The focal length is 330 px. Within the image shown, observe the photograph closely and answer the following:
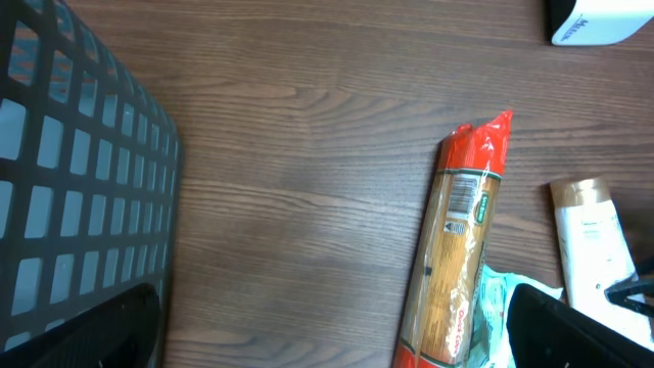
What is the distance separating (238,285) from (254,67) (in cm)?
25.1

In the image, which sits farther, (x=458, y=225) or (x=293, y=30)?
(x=293, y=30)

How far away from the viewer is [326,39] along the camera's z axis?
398 mm

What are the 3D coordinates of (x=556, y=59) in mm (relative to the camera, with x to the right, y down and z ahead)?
(273, -150, 393)

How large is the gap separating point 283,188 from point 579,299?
31.8 centimetres

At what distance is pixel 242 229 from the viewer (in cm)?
36.8

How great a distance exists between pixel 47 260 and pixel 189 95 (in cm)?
26.3

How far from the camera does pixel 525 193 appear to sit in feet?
1.219

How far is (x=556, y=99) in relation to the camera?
1.267ft

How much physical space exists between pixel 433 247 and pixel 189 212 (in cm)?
26.5

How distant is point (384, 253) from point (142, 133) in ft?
0.853

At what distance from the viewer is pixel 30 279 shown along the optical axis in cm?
16.0

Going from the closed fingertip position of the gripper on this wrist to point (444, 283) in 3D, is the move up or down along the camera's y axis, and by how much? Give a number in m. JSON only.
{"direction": "down", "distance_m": 0.059}

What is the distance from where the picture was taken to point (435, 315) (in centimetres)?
30.8

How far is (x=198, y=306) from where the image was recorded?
35.8 cm

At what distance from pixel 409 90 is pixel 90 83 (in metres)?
0.310

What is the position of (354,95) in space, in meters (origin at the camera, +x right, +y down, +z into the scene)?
(0.030, -0.105, 0.388)

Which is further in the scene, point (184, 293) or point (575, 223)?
point (184, 293)

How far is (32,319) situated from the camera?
0.163 meters

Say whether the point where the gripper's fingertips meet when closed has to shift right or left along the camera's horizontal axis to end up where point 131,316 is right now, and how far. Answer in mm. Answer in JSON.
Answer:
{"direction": "left", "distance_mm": 46}

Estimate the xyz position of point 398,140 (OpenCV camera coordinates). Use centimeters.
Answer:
(8.0, -5.1, 38.1)

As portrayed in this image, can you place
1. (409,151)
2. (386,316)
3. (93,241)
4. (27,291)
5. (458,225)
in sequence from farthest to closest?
1. (409,151)
2. (386,316)
3. (458,225)
4. (93,241)
5. (27,291)

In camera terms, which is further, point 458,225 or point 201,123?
point 201,123

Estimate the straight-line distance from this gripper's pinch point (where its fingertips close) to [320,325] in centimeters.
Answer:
28.4

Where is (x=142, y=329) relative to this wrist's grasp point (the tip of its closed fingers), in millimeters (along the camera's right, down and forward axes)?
(-46, 3, -12)

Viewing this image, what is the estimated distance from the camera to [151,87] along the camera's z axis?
39.1 cm

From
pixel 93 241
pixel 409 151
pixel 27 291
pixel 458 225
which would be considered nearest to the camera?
pixel 27 291
